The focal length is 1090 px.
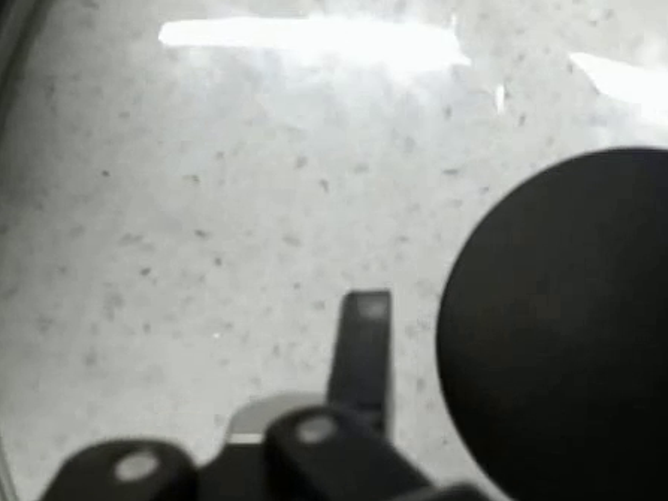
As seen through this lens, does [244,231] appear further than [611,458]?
Yes

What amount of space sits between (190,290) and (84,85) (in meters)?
0.05

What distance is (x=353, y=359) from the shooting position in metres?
0.14

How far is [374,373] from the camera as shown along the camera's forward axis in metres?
0.14

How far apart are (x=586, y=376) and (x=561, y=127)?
78 mm

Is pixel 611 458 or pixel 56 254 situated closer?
pixel 611 458

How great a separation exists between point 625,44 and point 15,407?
5.84 inches

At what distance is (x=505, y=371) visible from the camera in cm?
15.7

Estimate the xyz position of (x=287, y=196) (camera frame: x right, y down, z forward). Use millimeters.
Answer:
(-9, -11, 228)

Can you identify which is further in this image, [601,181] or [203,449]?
[203,449]

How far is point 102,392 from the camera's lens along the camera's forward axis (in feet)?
0.77

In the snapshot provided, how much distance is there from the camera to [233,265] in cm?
23.0

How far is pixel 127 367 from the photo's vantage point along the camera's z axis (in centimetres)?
23.5

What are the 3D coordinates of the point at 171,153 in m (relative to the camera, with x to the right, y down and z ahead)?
(-0.034, -0.020, 0.231)

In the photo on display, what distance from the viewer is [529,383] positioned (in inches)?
6.16

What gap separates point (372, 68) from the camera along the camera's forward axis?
8.82 inches

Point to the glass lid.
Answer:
(268, 205)

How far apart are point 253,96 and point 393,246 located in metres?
0.04
